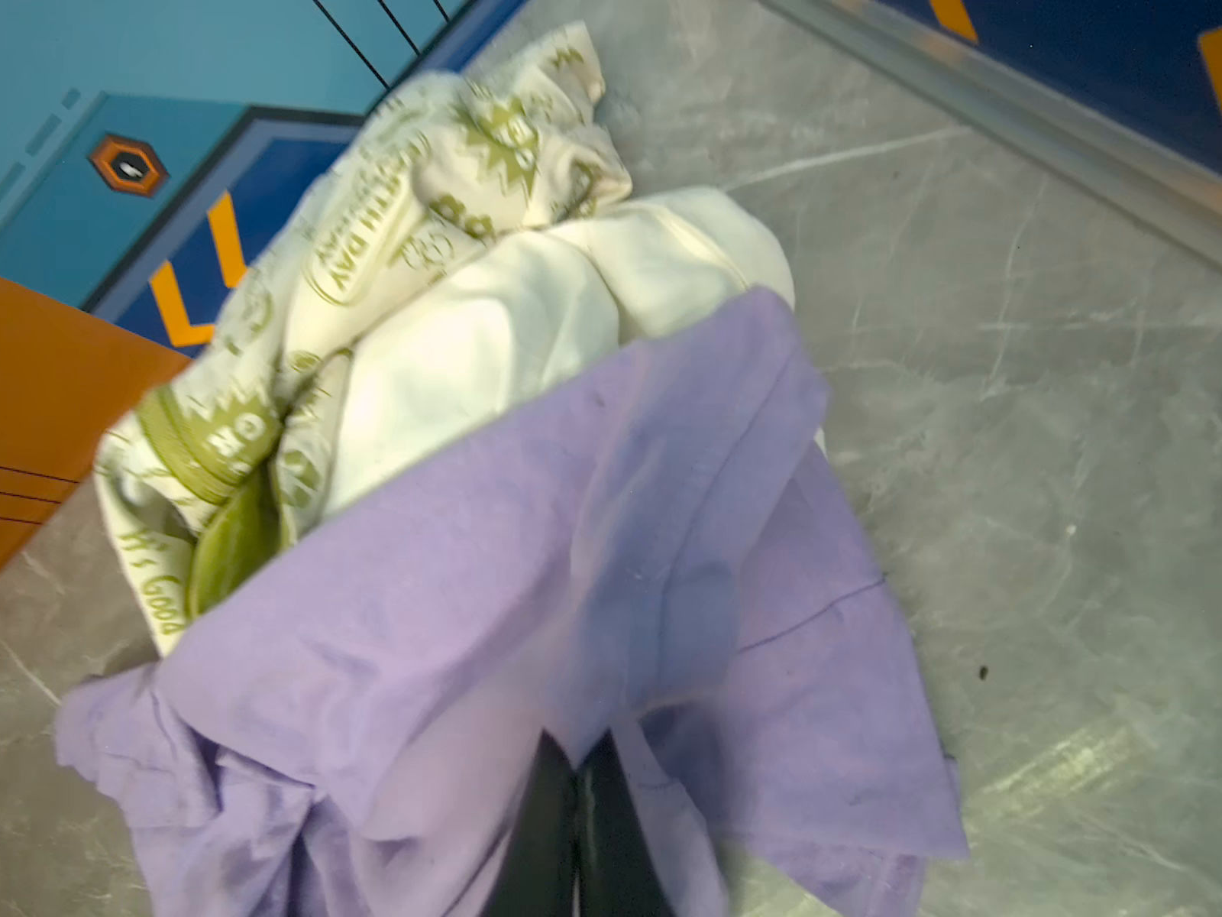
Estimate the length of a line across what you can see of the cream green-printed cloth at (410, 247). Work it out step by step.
True span ≈ 33.9 cm
Edges: (119, 556), (594, 54)
Span in pixels = √((594 − 119)² + (556 − 54)²) = 691 px
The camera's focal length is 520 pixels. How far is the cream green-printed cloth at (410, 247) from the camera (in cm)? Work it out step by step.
Distance from the camera = focal length × true span / span in pixels = 520 × 33.9 / 691 = 25.5 cm
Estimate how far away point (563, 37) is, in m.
0.298
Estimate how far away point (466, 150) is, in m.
0.234
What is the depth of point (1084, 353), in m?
0.198
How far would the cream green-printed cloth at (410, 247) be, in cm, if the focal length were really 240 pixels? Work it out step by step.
Distance from the camera = focal length × true span / span in pixels = 240 × 33.9 / 691 = 11.8 cm
